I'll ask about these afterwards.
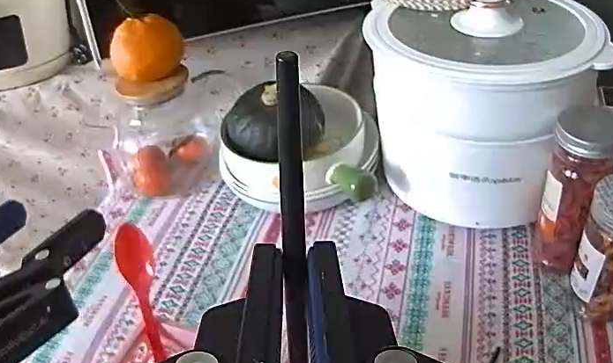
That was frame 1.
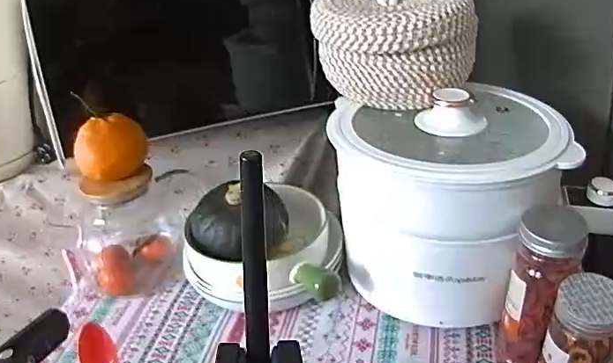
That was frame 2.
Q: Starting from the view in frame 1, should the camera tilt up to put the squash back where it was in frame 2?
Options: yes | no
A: yes
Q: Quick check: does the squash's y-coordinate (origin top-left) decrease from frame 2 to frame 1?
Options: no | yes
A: yes
